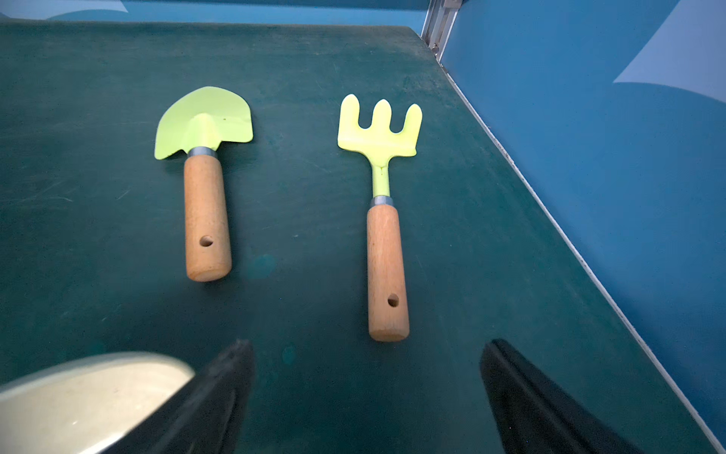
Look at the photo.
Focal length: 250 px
At its longest, the handle near (208, 230) measures roughly 0.09 m.
The estimated distance from the handle near (208, 230) to the small green trowel near (208, 118) is 0.11 m.
